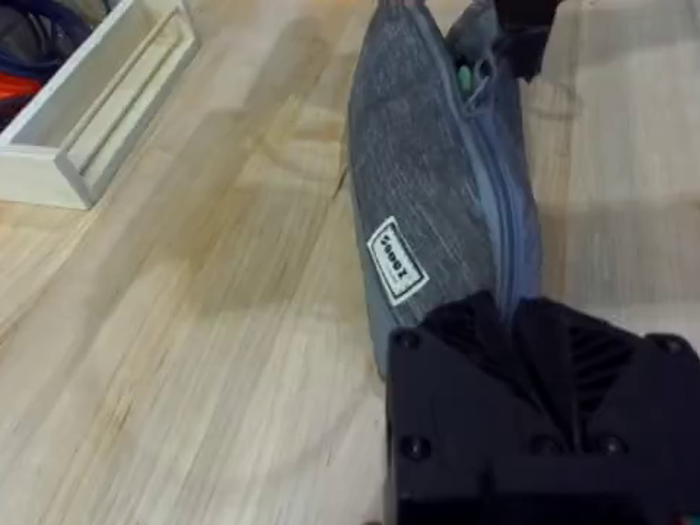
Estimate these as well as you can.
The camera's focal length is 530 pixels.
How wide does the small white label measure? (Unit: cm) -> About 1.8 cm
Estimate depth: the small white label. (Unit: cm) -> About 22.9 cm
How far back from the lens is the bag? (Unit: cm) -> About 21.3 cm
